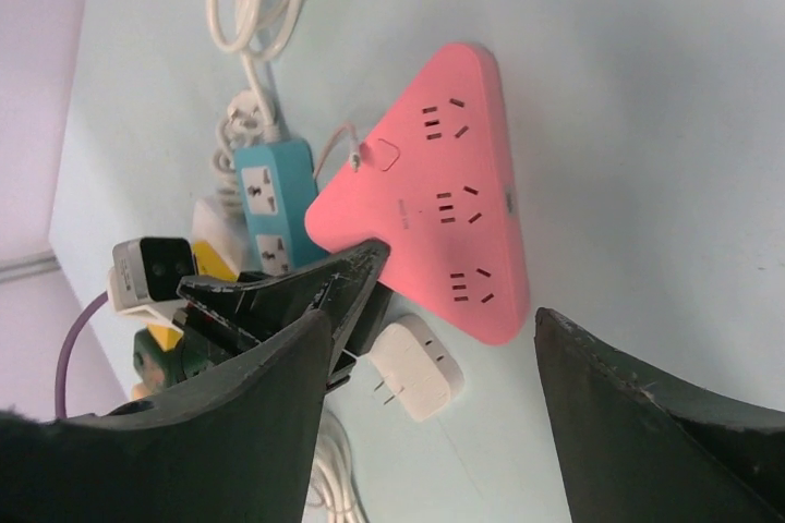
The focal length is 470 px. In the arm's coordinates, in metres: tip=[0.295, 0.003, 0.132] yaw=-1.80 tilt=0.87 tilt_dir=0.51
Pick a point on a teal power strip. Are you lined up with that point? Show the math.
Teal power strip: pixel (267, 208)
Spot straight below the gripper: (578, 245)
Error right in the image ≈ -0.215 m
Error up in the image ≈ 0.001 m
Image right, in the arm's axes = (cos(yaw), sin(yaw)) = (cos(-1.80), sin(-1.80)) = (-0.227, -0.974)
Image up, in the arm's axes = (-sin(yaw), cos(yaw)) = (0.974, -0.227)
Move = error right * image right + error up * image up = -0.215 * (-0.227, -0.974) + 0.001 * (0.974, -0.227) = (0.050, 0.209) m
Goal = tip + move = (0.295, 0.003) + (0.050, 0.209) = (0.345, 0.212) m
Distance to move = sqrt(0.050^2 + 0.209^2) = 0.215 m
Lined up (within 0.02 m)? 0.215 >= 0.02, so no
